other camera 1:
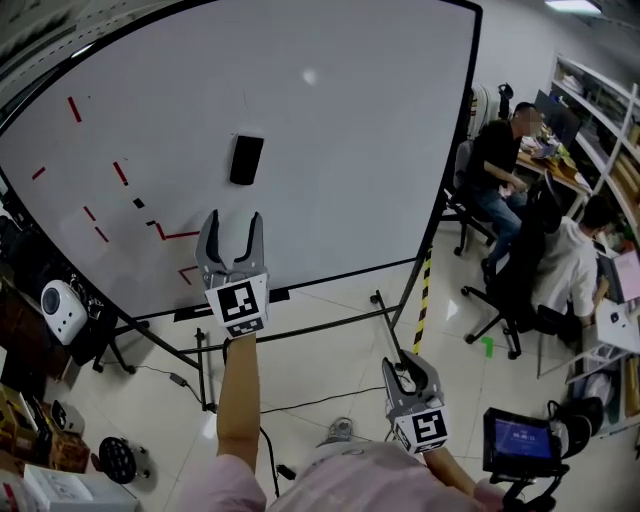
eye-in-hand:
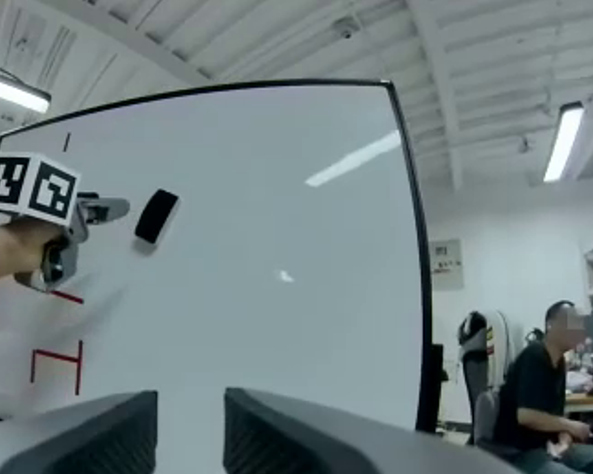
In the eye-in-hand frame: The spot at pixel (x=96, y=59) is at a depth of 151.9 centimeters.
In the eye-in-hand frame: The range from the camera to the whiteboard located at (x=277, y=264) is 51.9 centimeters.
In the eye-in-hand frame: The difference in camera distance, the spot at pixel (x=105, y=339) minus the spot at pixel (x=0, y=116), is -118.7 centimeters.
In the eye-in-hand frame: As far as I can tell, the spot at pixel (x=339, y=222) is 55.1 centimeters from the camera.
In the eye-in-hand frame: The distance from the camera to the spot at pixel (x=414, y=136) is 293.8 centimeters.
